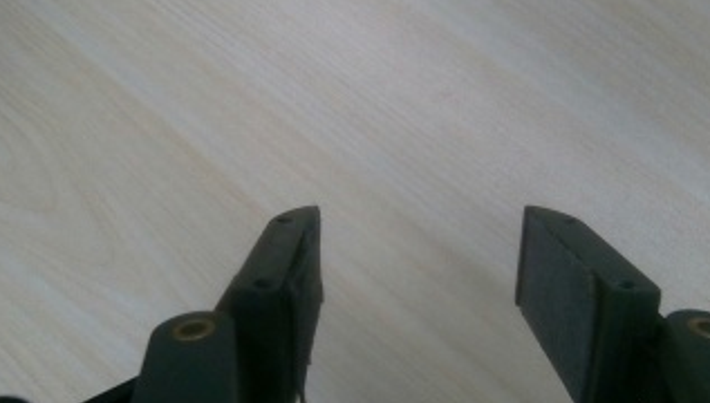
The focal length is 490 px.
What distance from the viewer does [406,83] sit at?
156mm

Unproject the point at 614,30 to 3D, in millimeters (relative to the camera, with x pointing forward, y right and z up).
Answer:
(146, 80, 52)

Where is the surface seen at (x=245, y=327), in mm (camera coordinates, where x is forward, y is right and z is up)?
(72, -16, -19)

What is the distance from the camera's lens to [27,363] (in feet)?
0.55

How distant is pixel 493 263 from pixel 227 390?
0.10 metres

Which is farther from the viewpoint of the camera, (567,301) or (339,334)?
(339,334)

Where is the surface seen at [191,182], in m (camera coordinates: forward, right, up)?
(0.165, -0.054, 0.006)

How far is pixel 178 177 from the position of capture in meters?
0.17

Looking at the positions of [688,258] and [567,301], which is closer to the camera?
[567,301]

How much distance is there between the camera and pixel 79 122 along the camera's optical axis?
0.576ft

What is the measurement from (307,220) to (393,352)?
6.8 cm

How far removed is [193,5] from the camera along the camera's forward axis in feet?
0.57

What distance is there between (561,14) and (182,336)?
14.3 centimetres

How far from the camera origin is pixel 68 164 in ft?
0.57

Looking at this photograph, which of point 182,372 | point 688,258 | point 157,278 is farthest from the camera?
point 157,278

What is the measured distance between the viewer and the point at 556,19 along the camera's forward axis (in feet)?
0.49

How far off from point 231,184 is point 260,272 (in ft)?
0.30

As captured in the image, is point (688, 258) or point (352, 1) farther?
point (352, 1)

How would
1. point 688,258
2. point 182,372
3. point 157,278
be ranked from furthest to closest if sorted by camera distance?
point 157,278 > point 688,258 > point 182,372

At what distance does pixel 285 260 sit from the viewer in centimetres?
8.0

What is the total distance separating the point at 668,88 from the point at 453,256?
8.1 cm

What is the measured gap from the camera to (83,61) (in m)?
0.18

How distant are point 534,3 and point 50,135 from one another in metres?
0.17
